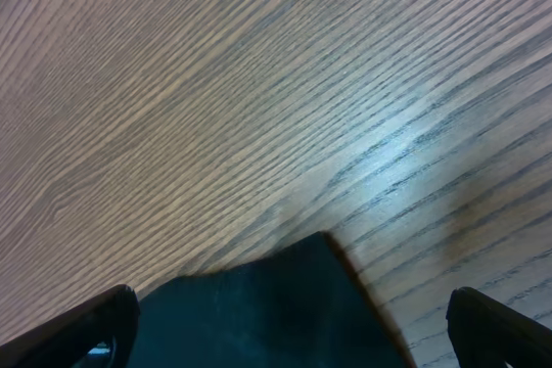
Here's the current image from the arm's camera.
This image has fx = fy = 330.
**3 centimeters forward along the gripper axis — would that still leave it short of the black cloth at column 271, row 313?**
Yes.

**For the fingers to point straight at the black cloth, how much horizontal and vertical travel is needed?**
Left 1.1 centimeters, down 6.0 centimeters.

